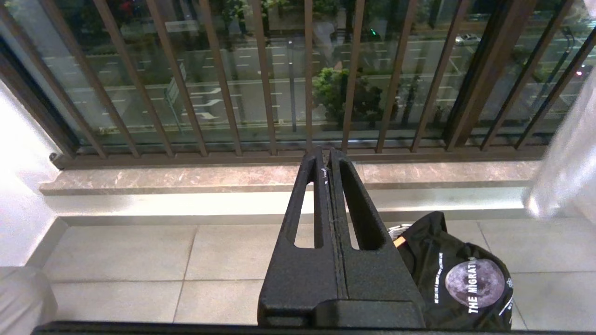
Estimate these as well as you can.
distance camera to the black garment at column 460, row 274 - 77.4 centimeters.
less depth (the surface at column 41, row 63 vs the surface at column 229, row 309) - The surface at column 41, row 63.
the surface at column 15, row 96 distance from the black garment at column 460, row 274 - 138.2 centimeters.
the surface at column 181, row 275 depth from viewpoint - 113.4 centimeters.
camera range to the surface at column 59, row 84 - 91.0 centimeters.
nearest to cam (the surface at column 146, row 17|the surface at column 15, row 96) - The surface at column 146, row 17.
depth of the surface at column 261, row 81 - 88.9 centimeters.
